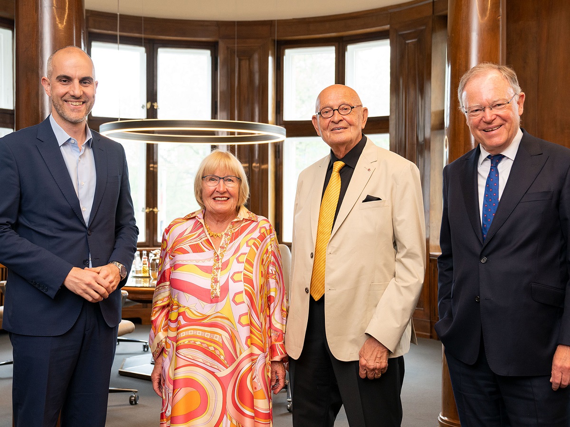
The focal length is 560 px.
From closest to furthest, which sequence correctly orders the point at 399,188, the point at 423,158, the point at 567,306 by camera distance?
the point at 567,306, the point at 399,188, the point at 423,158

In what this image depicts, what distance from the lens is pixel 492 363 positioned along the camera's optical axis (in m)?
2.03

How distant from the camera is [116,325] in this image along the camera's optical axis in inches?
90.0

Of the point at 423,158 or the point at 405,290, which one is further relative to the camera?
the point at 423,158

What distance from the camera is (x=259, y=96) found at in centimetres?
789

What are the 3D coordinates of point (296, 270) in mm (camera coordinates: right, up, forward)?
(50, -243, 2420)

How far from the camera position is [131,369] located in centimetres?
527

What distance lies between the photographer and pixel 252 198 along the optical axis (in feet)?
26.4

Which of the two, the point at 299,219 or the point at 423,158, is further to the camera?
the point at 423,158

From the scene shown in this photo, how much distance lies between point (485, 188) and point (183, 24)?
22.0 ft

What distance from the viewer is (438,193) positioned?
6.72m

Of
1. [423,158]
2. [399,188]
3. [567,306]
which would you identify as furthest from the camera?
[423,158]

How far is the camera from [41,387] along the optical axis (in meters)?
2.08

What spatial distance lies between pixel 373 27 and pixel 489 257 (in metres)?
6.02

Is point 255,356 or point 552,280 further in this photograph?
point 255,356

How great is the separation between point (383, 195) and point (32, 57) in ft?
6.43

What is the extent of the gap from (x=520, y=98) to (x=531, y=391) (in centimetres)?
107

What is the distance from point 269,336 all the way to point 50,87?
4.43 ft

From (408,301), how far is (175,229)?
103 cm

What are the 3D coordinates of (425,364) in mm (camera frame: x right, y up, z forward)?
(1429, -1536, 5730)

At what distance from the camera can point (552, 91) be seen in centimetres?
505

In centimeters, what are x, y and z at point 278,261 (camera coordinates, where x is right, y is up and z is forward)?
(-3, -21, 248)

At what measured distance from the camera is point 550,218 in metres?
1.98
